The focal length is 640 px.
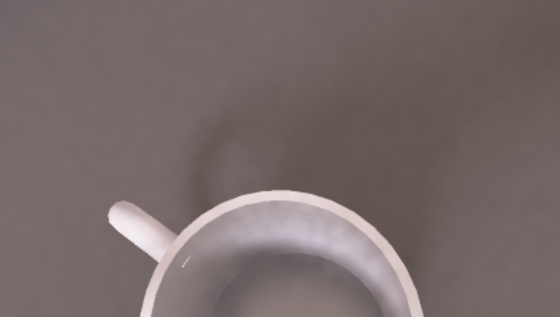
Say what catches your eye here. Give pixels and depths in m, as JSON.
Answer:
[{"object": "mug", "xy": [276, 309], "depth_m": 0.260}]

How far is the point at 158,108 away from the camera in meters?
0.298

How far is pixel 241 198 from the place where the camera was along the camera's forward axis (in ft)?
0.628

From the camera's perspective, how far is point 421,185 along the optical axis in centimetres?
27.6

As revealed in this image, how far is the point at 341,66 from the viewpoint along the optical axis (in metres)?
0.297

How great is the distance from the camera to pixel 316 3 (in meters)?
0.309

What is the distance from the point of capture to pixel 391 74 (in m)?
0.294

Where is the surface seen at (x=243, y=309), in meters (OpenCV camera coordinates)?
(-0.015, 0.060, 0.261)

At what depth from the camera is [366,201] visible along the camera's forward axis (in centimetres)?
27.5

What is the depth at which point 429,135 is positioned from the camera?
28.3cm

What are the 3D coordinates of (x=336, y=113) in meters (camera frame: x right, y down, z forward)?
(0.025, -0.021, 0.290)
